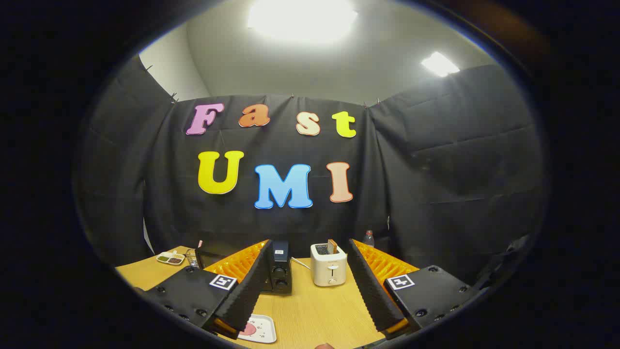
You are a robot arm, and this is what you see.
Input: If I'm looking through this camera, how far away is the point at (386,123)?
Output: 1.090 m
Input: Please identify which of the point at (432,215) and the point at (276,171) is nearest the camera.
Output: the point at (432,215)
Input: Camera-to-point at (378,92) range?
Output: 2.106 m
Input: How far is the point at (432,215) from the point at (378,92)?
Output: 2.424 m
